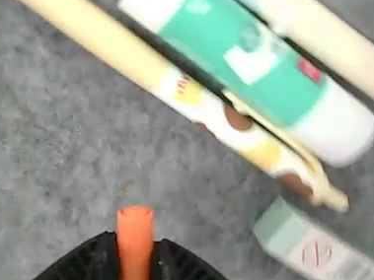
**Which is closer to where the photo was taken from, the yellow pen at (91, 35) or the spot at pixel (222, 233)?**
yellow pen at (91, 35)

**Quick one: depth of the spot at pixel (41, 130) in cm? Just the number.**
14.2

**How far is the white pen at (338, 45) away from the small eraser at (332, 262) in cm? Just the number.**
7.1

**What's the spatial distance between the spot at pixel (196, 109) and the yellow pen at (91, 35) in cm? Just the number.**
3.7

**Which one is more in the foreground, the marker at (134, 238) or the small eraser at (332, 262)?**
marker

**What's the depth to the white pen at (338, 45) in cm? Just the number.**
14.1

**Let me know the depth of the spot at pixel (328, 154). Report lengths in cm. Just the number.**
14.1

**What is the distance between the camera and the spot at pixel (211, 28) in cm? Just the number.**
12.3

